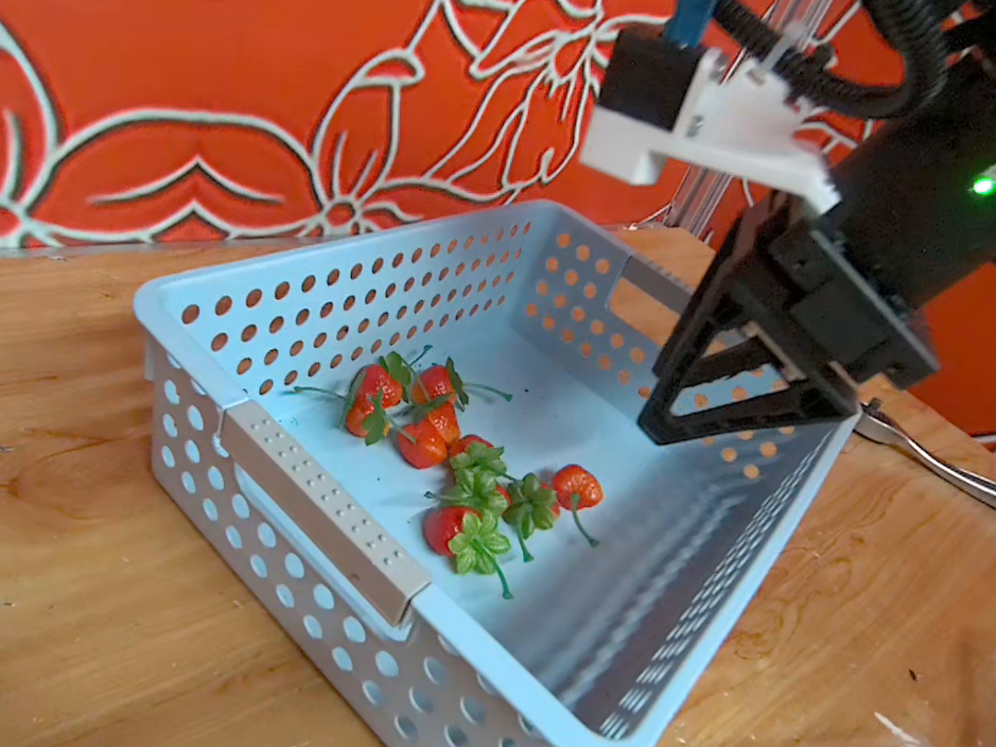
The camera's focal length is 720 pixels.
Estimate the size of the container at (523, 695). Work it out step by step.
Real span ≈ 20.8 cm
Edge pixels: (318, 243), (698, 677)
Apparent span = sqrt((698 - 318)^2 + (677 - 243)^2) = 577 px
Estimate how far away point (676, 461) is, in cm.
42.4
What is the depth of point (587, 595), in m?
0.324
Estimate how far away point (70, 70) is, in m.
0.375
